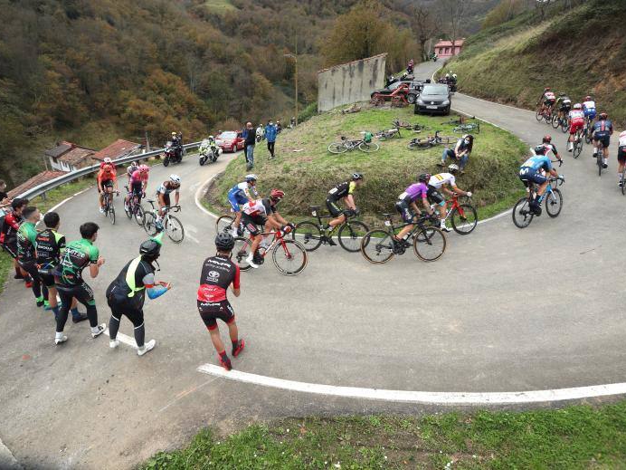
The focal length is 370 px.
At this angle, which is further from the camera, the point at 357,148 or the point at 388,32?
the point at 388,32

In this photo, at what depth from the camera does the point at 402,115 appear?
807 inches

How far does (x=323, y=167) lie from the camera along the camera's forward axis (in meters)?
12.7

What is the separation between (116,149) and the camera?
48.4 metres

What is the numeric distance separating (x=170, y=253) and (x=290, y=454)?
22.8 feet

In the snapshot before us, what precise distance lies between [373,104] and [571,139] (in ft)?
40.4

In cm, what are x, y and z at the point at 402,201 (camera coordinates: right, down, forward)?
(211, -79, 875)

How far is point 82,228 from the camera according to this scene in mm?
5685

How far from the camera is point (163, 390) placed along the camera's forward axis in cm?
520

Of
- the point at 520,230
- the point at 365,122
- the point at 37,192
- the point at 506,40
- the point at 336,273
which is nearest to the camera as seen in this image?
the point at 336,273

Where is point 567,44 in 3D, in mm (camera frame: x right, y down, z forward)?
(16656, -12420, 24186)

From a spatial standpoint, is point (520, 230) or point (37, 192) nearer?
point (520, 230)

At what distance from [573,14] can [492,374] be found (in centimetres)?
2984

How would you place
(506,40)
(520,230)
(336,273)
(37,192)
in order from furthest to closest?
(506,40) → (37,192) → (520,230) → (336,273)

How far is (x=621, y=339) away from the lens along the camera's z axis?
18.7ft

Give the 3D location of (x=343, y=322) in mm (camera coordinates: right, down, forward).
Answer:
(538, 1546, 6517)

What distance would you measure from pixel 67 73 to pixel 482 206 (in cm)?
7344

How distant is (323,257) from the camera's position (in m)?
9.14

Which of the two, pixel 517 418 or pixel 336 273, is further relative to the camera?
pixel 336 273

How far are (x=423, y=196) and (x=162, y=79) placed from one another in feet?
255

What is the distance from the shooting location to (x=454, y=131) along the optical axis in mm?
16214

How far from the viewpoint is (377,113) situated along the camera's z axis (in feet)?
70.6

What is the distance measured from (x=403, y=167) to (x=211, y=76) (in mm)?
78591
